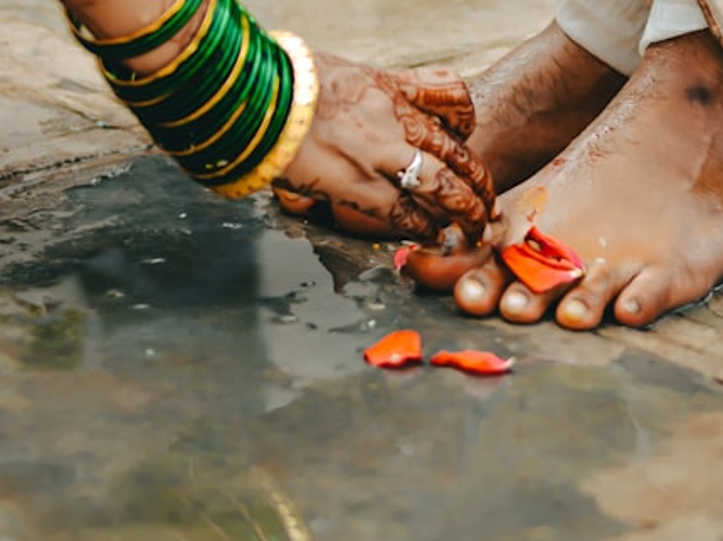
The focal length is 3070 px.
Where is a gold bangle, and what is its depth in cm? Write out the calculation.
Location: (293, 120)
Opposite edges: (254, 192), (308, 47)
Span in pixels = √((308 - 254)² + (192 - 47)²) = 155 px
Real span ≈ 7.1 cm
Distance from the camera = focal length · real span / span in pixels = 3070 · 7.1 / 155 = 140.6 cm
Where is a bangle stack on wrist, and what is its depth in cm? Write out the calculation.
Location: (217, 88)
Opposite edges: (163, 14), (284, 168)
Span in pixels = √((284 - 163)² + (168 - 14)²) = 196 px
Real span ≈ 8.9 cm
Distance from the camera = focal length · real span / span in pixels = 3070 · 8.9 / 196 = 139.4 cm
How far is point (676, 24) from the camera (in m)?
1.538
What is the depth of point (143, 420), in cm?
134.9
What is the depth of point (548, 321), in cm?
147.1
